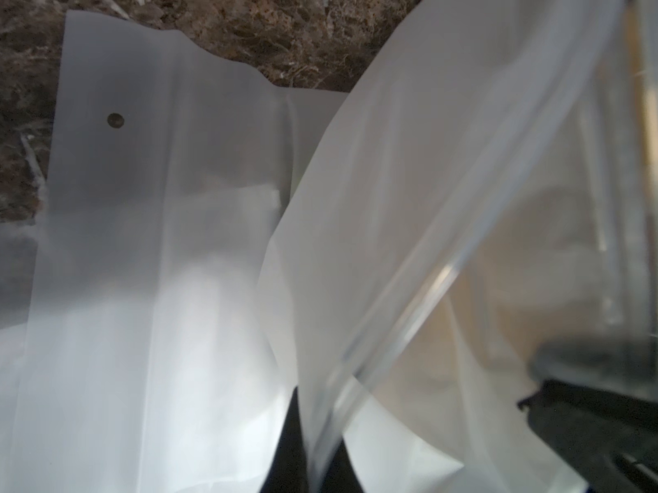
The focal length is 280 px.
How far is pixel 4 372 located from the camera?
0.123m

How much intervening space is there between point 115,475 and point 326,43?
30.3 centimetres

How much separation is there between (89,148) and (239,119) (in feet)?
0.290

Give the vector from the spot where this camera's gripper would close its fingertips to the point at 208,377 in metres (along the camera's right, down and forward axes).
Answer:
(-0.068, 0.030, 0.074)

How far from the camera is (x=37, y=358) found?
0.425 ft

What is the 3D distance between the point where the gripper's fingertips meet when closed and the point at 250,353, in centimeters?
10.1

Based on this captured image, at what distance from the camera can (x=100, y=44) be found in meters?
0.143

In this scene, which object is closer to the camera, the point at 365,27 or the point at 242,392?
the point at 242,392

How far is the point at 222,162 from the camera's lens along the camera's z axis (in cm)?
17.6

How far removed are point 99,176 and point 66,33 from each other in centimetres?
7.4

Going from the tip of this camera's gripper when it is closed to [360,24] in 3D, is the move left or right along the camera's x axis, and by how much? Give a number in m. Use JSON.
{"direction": "right", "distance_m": 0.034}

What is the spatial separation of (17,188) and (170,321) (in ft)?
0.329

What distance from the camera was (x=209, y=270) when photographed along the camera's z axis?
17.2cm

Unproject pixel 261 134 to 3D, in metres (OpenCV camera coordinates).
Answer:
(-0.048, -0.074, 0.190)

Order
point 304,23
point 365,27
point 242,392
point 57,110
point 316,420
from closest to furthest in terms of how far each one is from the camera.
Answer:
point 316,420 < point 57,110 < point 242,392 < point 304,23 < point 365,27

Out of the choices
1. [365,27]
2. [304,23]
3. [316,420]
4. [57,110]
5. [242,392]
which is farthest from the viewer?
[365,27]

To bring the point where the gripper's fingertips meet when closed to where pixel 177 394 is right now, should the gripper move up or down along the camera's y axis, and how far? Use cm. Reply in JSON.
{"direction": "down", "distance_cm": 3.6}

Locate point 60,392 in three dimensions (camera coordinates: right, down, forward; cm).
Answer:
(-14.1, 7.2, 13.4)

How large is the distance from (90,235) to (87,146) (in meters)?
0.046

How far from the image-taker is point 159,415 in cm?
15.7

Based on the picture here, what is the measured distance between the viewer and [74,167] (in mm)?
137

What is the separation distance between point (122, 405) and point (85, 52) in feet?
0.612

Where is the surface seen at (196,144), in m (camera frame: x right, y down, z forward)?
(-0.085, -0.061, 0.168)

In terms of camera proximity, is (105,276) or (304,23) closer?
(105,276)

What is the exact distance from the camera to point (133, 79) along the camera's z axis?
151mm

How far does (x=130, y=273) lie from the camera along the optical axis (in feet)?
0.492

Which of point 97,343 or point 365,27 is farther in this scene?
point 365,27
